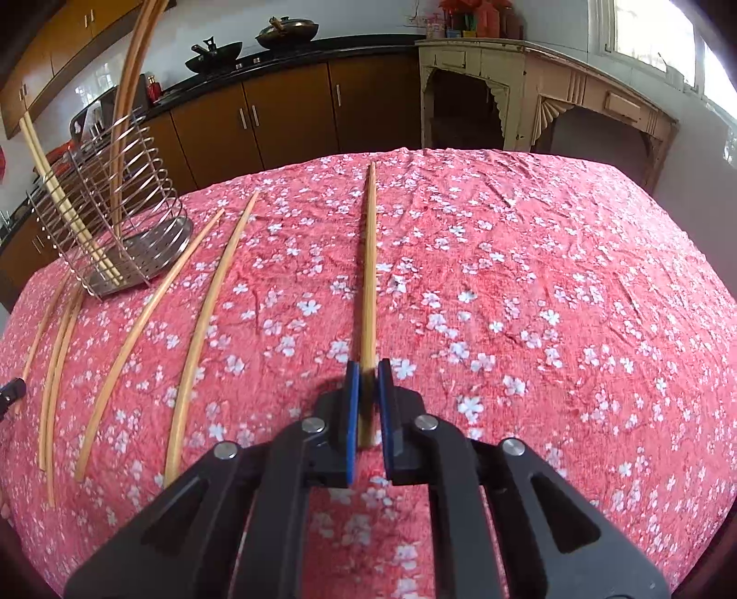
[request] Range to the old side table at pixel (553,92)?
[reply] Approximately 38.6 cm
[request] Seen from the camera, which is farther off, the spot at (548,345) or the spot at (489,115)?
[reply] The spot at (489,115)
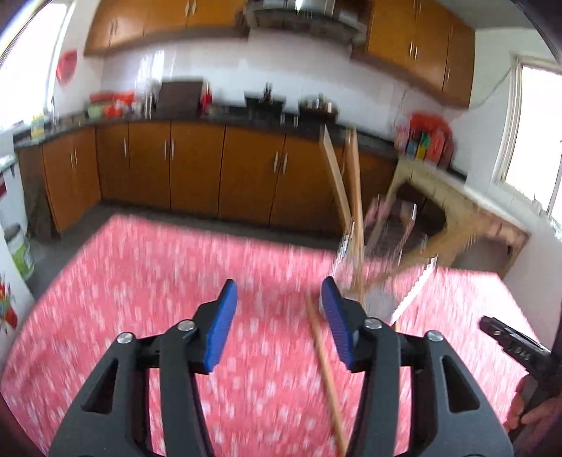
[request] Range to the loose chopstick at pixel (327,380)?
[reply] Approximately 20.8 cm
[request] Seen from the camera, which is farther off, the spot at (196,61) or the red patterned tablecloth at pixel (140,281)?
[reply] The spot at (196,61)
